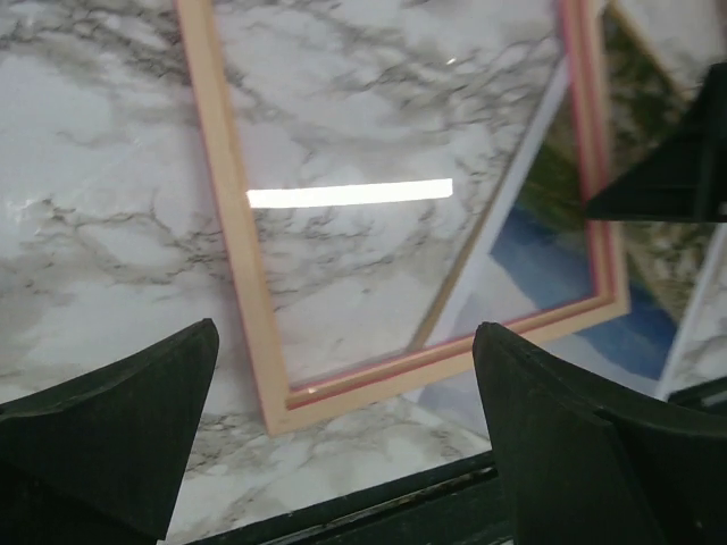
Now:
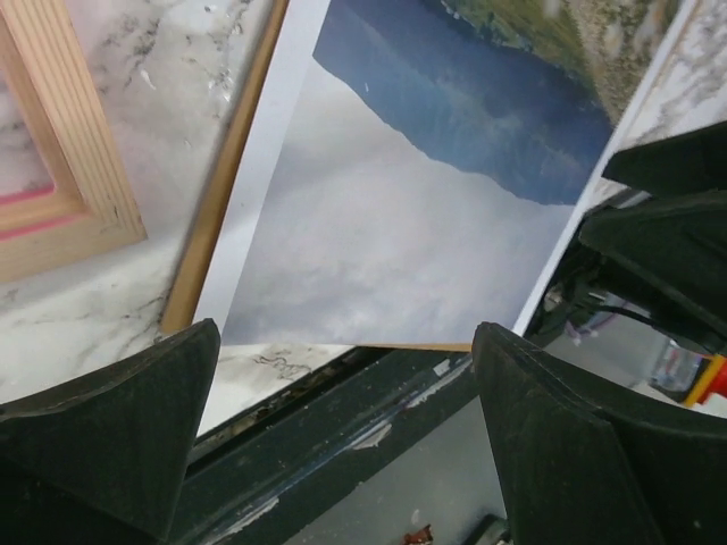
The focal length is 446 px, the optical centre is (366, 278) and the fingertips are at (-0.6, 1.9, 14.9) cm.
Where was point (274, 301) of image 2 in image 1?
[453, 386]
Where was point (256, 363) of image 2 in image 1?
[431, 435]
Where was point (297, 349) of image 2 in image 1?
[457, 433]
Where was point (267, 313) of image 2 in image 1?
[447, 393]
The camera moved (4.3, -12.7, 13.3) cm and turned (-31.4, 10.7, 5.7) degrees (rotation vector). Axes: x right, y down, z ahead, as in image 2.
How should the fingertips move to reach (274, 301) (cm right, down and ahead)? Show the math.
In image 1: (453, 386)
Lens distortion: small
With the camera's turn undone = (453, 386) rotated by (31.4, -10.7, -5.7) degrees = (365, 130)
Disparity in y = 130 - 301 = -171 px
Pixels from centre = 130 - 278 = -148 px
Depth = (focal length · move down - pixels from centre · move ahead) / disparity = (446 · (-12.7) - (-148) · 13.3) / (-171) = (-5664.2 - (-1968.4)) / (-171) = -3695.8 / (-171) = 21.6 cm
Right of the camera = (x - centre x) · depth / focal length = (274 - 366) · 21.6 / 446 = -4.5 cm
Down from the camera = (y - centre y) · depth / focal length = (301 - 278) · 21.6 / 446 = 1.1 cm
From the fingertips = (right, down, depth) - fingertips = (-4.5, 1.1, 21.6) - (-0.6, 1.9, 14.9) = (-3.9, -0.8, 6.7) cm
Between the fingers? no
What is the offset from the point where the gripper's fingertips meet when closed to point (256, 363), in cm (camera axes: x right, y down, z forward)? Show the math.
In image 1: (431, 435)
Lens distortion: small
With the camera's turn undone = (431, 435) rotated by (31.4, -10.7, -5.7) degrees = (347, 180)
Disparity in y = 180 - 363 = -183 px
Pixels from centre = 180 - 278 = -98 px
Depth = (focal length · move down - pixels from centre · move ahead) / disparity = (446 · (-12.7) - (-98) · 13.3) / (-183) = (-5664.2 - (-1303.4)) / (-183) = -4360.8 / (-183) = 23.8 cm
Right of the camera = (x - centre x) · depth / focal length = (256 - 366) · 23.8 / 446 = -5.9 cm
Down from the camera = (y - centre y) · depth / focal length = (363 - 278) · 23.8 / 446 = 4.5 cm
From the fingertips = (right, down, depth) - fingertips = (-5.9, 4.5, 23.8) - (-0.6, 1.9, 14.9) = (-5.3, 2.6, 8.9) cm
Between the fingers? no
